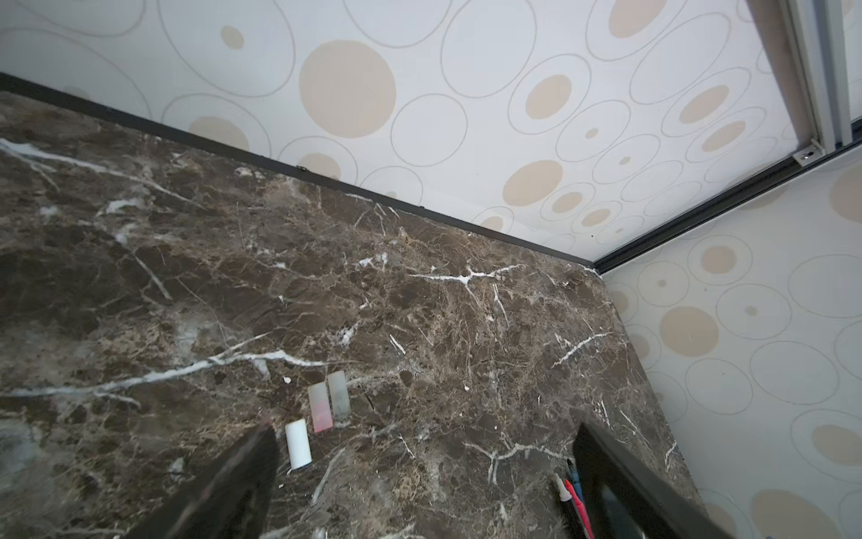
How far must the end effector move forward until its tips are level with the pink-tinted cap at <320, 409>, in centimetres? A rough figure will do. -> To be level with the pink-tinted cap at <320, 409>, the gripper must still advance 12 centimetres.
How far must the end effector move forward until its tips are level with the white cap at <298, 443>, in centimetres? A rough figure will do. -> To be level with the white cap at <298, 443>, the gripper must still advance 9 centimetres.
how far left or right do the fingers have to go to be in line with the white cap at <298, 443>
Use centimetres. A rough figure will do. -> The lateral move that lines the hand up with the white cap at <298, 443> is 10 centimetres to the left.
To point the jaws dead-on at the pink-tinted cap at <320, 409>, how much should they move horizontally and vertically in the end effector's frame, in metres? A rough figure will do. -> Aligning the claw with the pink-tinted cap at <320, 409> in the gripper frame takes 0.09 metres to the left and 0.13 metres down.
